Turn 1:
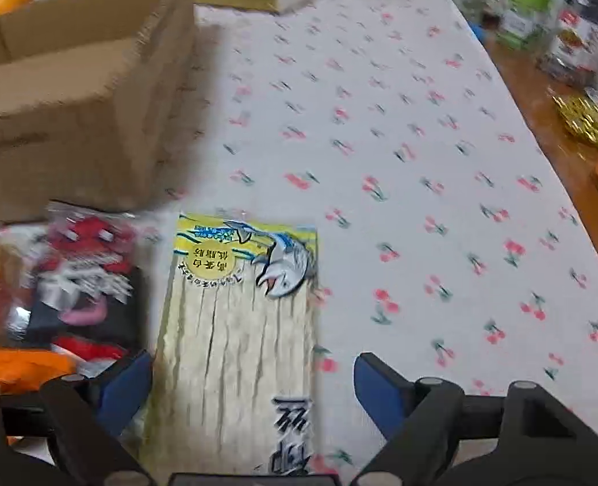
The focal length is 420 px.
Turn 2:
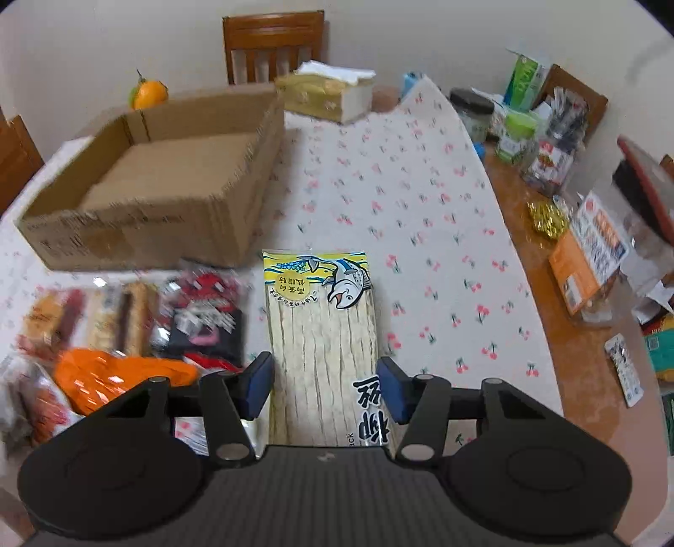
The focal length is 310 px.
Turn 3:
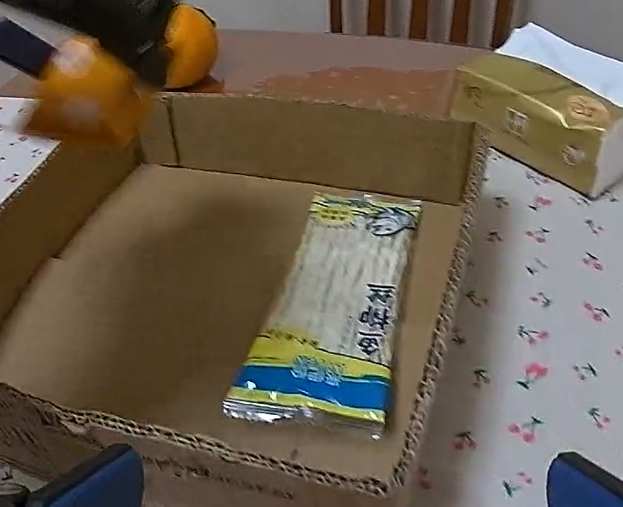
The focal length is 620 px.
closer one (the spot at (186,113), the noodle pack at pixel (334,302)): The noodle pack at pixel (334,302)
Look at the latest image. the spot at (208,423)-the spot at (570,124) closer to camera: The spot at (208,423)
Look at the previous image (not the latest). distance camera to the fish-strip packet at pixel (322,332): 6 inches
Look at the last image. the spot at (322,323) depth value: 12 inches
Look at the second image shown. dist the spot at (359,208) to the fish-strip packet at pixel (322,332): 7 inches
